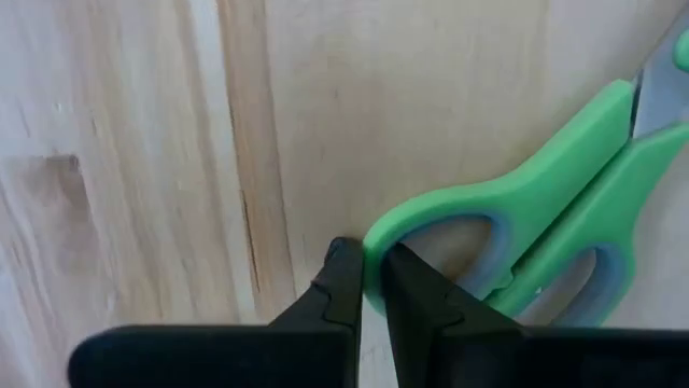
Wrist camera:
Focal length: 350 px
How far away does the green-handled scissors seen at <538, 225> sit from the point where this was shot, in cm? 9.9
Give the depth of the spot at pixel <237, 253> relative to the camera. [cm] 10.9
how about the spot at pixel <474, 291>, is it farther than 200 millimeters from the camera Nope
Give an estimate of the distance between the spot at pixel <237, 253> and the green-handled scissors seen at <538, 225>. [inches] 3.5
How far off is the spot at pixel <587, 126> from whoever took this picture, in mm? 91
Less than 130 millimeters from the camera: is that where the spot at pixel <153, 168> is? Yep
